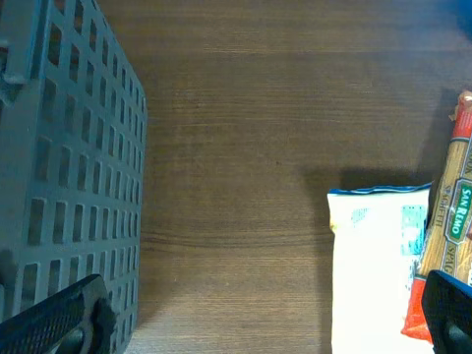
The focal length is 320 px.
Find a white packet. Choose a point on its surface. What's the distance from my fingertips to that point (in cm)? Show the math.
Where the fingertips would meet: at (265, 291), depth ≈ 9.5 cm
White packet: at (379, 212), depth ≈ 38.3 cm
Ahead = object depth - fingertip depth = 38.3 - 9.5 = 28.8 cm
Right of the fingertips ≈ 13.3 cm
Down from the fingertips ≈ 0.8 cm
Distance = √(ahead² + right² + down²) = √(28.8² + 13.3² + 0.8²) = 31.7 cm
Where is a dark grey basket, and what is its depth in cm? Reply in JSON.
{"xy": [64, 98], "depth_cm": 21.3}
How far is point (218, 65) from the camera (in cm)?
45.4
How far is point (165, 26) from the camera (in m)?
0.465
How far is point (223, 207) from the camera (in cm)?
42.0
